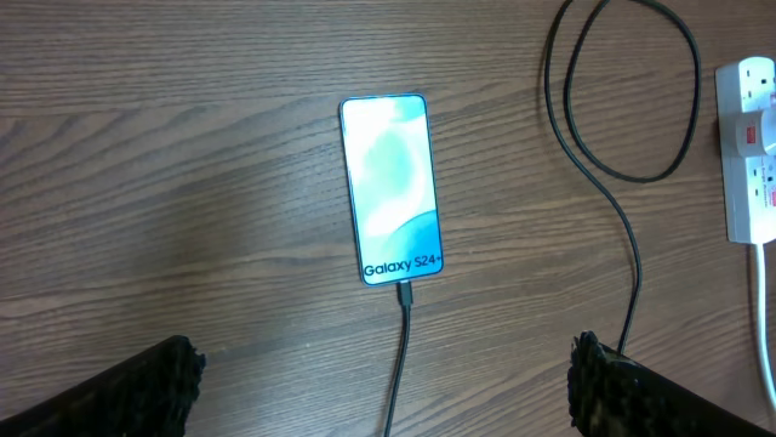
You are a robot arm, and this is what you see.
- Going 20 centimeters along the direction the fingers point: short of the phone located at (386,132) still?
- yep
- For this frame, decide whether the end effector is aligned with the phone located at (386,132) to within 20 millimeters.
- yep
